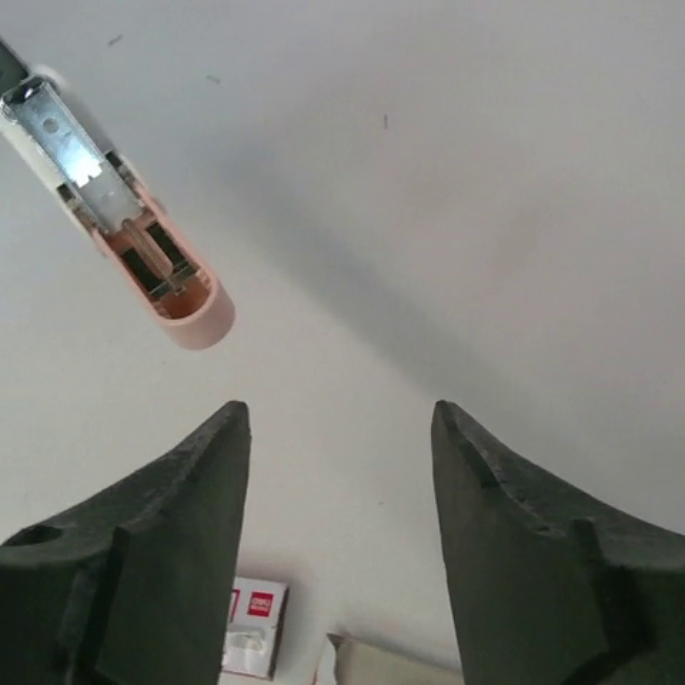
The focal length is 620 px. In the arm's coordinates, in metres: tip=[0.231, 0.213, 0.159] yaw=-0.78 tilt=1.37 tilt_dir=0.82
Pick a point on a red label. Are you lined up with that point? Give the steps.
Red label: at (260, 600)
Where the gripper would land if lowered vertically: (382, 531)
Gap right in the picture ≈ -0.052 m
Gap up in the picture ≈ -0.030 m
Picture right, in the arm's axes = (cos(yaw), sin(yaw)) = (cos(-0.78), sin(-0.78)) = (0.711, -0.703)
Picture up, in the arm's axes = (-sin(yaw), cos(yaw)) = (0.703, 0.711)
Move = gap right * picture right + gap up * picture up = -0.052 * (0.711, -0.703) + (-0.030) * (0.703, 0.711) = (-0.058, 0.015) m
Goal = tip + move = (0.231, 0.213) + (-0.058, 0.015) = (0.173, 0.228) m
Distance to move = sqrt((-0.058)^2 + 0.015^2) = 0.060 m
Lined up (within 0.02 m)? 0.060 >= 0.02, so no
